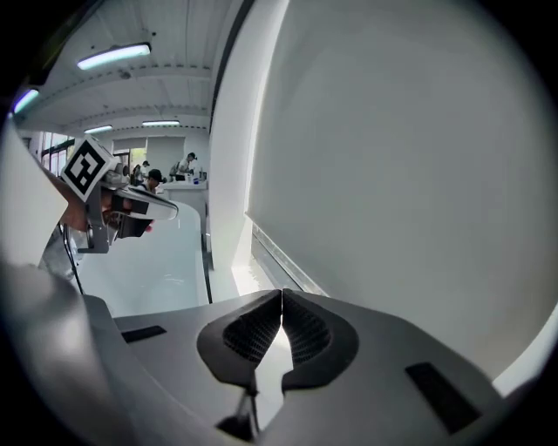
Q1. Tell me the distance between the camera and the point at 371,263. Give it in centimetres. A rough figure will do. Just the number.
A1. 15

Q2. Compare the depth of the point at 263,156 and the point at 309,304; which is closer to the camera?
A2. point at 309,304

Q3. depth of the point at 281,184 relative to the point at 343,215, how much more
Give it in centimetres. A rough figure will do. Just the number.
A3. 15

